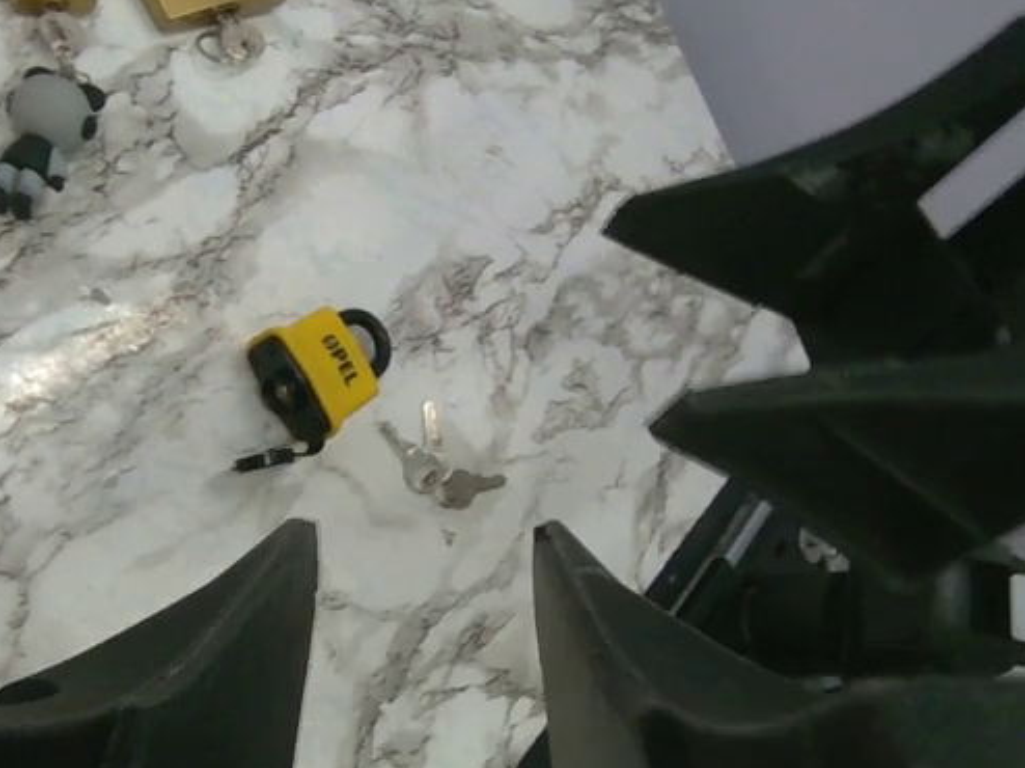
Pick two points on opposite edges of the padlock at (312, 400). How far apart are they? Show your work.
Physical size ≈ 5.9 cm
Opposite edges: (307, 454), (323, 310)
Size in pixels = √((323 - 307)² + (454 - 310)²) = 145 px
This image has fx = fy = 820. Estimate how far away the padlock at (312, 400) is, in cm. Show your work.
Distance = focal length · physical size / size in pixels = 820 · 5.9 / 145 = 33.4 cm
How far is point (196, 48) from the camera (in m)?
0.347
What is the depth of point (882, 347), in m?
0.236
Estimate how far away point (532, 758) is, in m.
0.393
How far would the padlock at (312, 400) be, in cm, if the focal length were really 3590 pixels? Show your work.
Distance = focal length · physical size / size in pixels = 3590 · 5.9 / 145 = 146.1 cm
